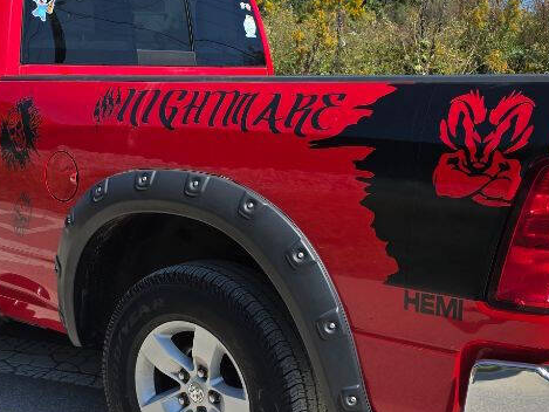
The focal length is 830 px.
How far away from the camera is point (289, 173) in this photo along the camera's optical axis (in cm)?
237

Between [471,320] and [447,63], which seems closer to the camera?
[471,320]

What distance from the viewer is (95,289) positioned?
10.1 ft

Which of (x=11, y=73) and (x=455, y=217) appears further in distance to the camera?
(x=11, y=73)

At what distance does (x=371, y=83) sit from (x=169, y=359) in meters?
1.15

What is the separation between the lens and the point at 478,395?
6.95ft

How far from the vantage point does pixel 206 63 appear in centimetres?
432

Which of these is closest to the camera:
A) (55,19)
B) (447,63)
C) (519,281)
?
(519,281)

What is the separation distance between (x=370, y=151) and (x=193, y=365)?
3.20 ft

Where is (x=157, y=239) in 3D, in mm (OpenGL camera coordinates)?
(-438, -125, -3050)

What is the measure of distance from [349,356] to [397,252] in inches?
13.5

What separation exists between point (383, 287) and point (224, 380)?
2.38 ft

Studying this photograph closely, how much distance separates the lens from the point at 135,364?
9.29 feet

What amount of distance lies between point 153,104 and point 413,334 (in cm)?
111

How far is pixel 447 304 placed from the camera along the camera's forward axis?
216 centimetres

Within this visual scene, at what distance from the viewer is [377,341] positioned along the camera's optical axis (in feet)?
7.55

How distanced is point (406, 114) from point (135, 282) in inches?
55.4

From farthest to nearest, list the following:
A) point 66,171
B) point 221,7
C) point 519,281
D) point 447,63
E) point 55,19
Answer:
point 447,63 > point 221,7 > point 55,19 > point 66,171 > point 519,281

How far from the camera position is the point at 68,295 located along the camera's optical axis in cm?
298

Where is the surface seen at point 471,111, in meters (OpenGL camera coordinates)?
(0.48, 0.23, -2.10)

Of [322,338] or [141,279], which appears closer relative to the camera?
[322,338]

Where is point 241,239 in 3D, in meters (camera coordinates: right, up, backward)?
(-0.10, -0.10, -2.46)

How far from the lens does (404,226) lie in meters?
2.18
